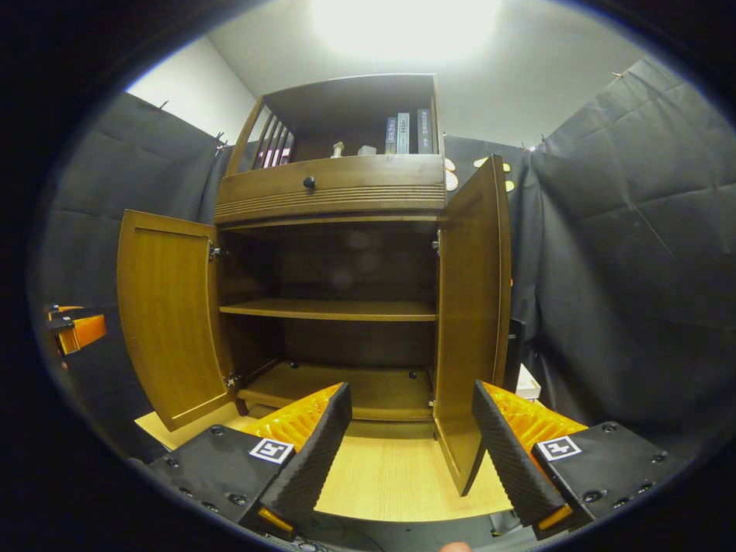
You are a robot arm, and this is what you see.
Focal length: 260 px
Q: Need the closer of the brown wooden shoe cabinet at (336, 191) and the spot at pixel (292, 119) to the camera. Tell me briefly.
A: The brown wooden shoe cabinet at (336, 191).
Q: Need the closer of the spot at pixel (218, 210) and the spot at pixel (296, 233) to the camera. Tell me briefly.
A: The spot at pixel (218, 210).
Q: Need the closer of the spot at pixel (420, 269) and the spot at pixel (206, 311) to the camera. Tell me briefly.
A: The spot at pixel (206, 311).
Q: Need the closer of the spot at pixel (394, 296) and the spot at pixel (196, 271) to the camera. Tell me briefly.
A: The spot at pixel (196, 271).
